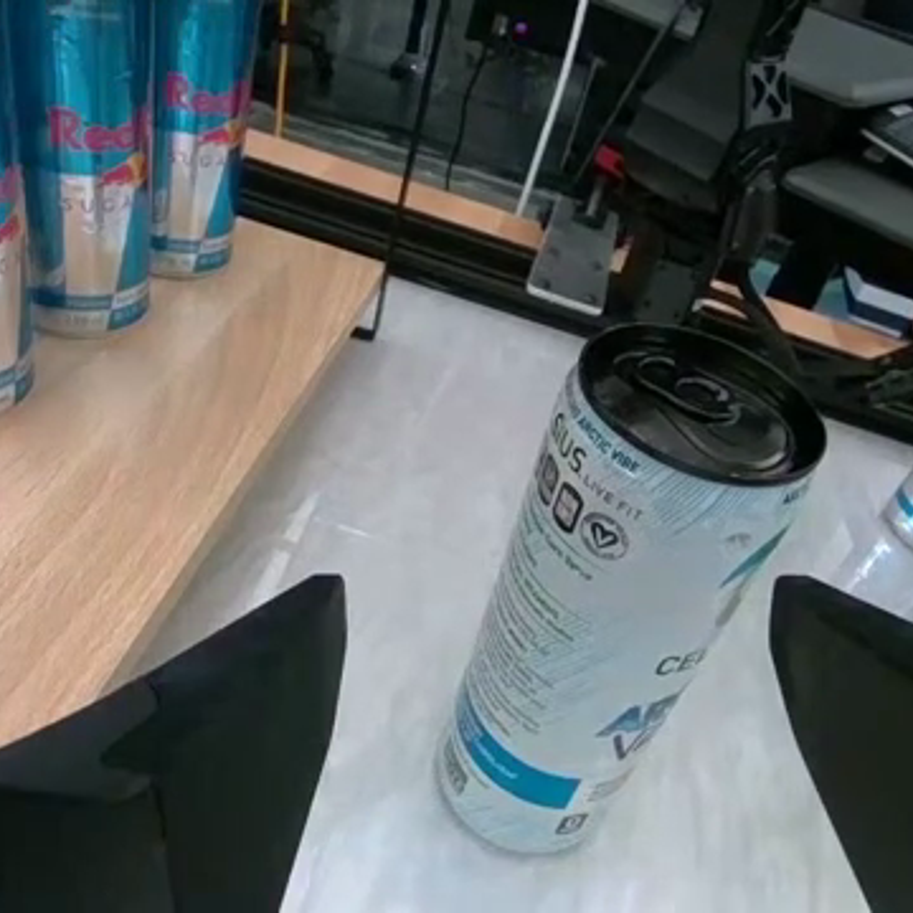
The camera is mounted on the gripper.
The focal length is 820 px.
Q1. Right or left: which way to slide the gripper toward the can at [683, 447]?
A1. Right, that's it.

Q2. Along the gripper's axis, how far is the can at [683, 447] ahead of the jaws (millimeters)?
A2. Looks like 52 mm.

